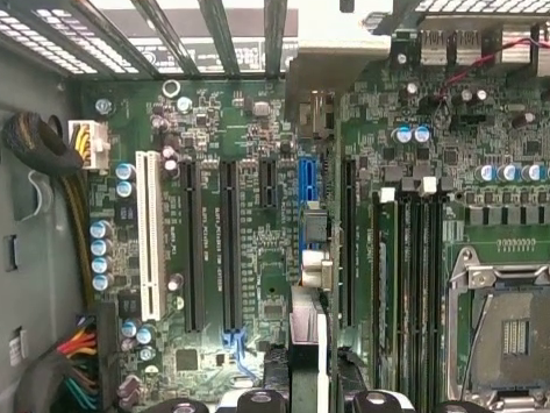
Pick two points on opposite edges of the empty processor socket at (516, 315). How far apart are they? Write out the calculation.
Real span ≈ 7.3 cm
Endpoints: (516, 263), (516, 391)
Apparent span = 391 - 263 = 128 px
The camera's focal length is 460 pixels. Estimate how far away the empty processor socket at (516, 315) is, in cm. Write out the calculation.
Depth = focal length * real span / apparent span = 460 * 7.3 / 128 = 26.2 cm
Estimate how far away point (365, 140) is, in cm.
24.4
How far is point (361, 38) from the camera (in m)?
0.114
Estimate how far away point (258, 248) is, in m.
0.246
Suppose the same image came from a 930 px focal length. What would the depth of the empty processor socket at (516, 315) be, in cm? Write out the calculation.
Depth = focal length * real span / apparent span = 930 * 7.3 / 128 = 53.0 cm
